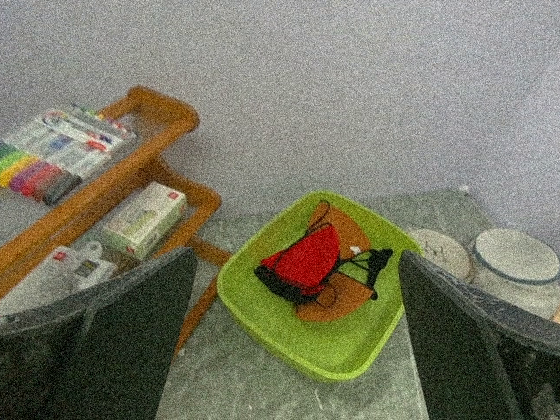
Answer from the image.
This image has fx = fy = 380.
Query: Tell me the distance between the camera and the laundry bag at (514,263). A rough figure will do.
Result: Approximately 27 inches.
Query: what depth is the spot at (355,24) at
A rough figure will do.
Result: Approximately 24 inches.
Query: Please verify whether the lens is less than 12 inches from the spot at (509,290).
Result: No.
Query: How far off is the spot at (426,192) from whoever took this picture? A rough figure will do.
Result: Approximately 39 inches.
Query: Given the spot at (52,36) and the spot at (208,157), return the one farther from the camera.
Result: The spot at (208,157).
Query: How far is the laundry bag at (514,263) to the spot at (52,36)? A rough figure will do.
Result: Approximately 33 inches.
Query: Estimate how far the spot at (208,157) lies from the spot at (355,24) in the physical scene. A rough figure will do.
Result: Approximately 13 inches.
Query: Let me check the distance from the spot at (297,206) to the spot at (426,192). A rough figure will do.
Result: Approximately 17 inches.
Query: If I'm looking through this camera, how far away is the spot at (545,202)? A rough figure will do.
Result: Approximately 33 inches.
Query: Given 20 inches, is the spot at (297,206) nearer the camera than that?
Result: No.
